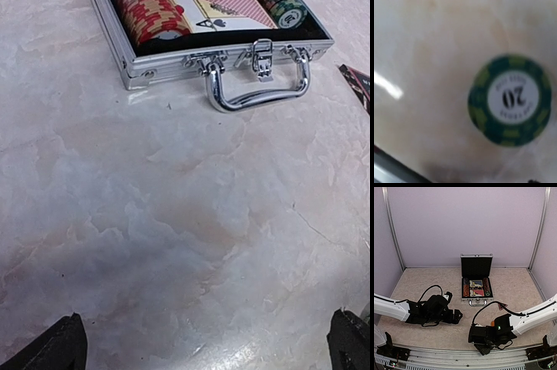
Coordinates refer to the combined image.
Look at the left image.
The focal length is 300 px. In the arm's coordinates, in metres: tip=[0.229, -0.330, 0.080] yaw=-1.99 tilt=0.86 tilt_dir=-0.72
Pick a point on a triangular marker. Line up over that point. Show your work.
Triangular marker: at (362, 90)
Where the gripper would land: (165, 317)
Offset right in the image: about 0.201 m
Offset up in the image: about 0.205 m
Image right, in the arm's axes = (cos(yaw), sin(yaw)) = (cos(-1.99), sin(-1.99)) = (-0.407, -0.913)
Image up, in the arm's axes = (-sin(yaw), cos(yaw)) = (0.913, -0.407)
Move = offset right * image right + offset up * image up = 0.201 * (-0.407, -0.913) + 0.205 * (0.913, -0.407) = (0.105, -0.267) m
Target = tip + move = (0.229, -0.330) + (0.105, -0.267) = (0.334, -0.597) m
Distance to move = sqrt(0.105^2 + (-0.267)^2) = 0.287 m
Lined up already (within 0.02 m)? 0.287 >= 0.02, so no
